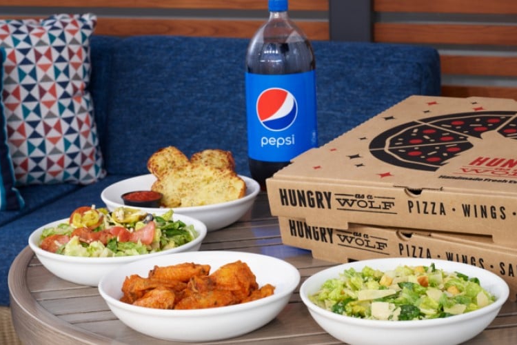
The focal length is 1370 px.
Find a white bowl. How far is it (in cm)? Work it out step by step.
Location: (101, 265)
Opposite edges: (43, 265), (203, 240)
Apparent span = √((203 − 43)² + (265 − 240)²) = 162 px
Actual span ≈ 20.1 cm
Depth = focal length × actual span ÷ apparent span = 1370 × 20.1 ÷ 162 = 170.0 cm
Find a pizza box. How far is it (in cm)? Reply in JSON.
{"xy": [481, 169], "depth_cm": 169.1}
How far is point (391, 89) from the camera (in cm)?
282.8
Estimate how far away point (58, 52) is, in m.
2.913
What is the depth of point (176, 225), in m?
1.795
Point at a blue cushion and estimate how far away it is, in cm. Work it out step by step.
Location: (216, 94)
Opposite edges: (97, 106), (438, 71)
Apparent span = √((438 − 97)² + (106 − 71)²) = 343 px
Actual span ≈ 74.5 cm
Depth = focal length × actual span ÷ apparent span = 1370 × 74.5 ÷ 343 = 297.6 cm
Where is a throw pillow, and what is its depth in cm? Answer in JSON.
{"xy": [31, 87], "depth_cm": 289.4}
